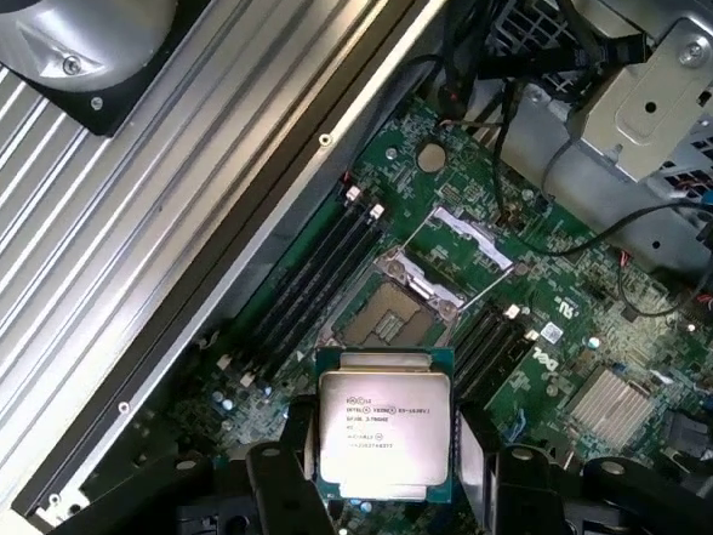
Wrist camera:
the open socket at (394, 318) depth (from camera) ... 33.9 centimetres
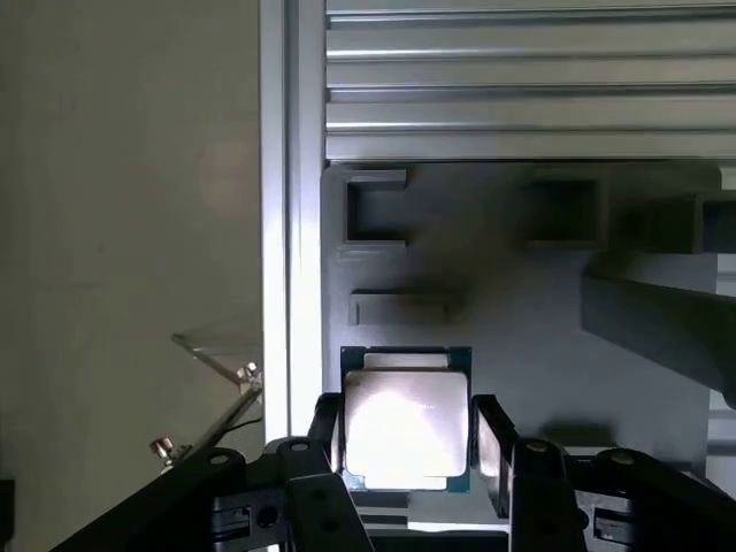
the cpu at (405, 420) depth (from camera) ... 14.1 centimetres
